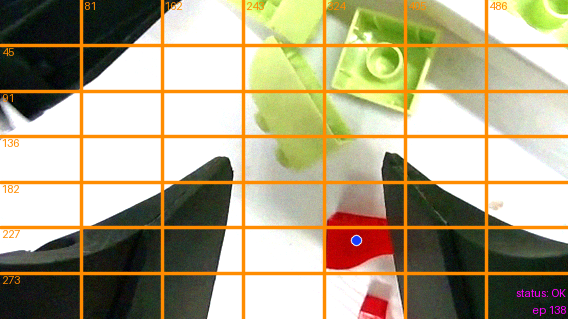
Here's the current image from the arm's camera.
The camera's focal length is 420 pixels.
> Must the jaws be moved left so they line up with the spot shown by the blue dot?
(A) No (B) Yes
(A) No
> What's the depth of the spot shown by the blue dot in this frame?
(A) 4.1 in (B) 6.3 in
(B) 6.3 in
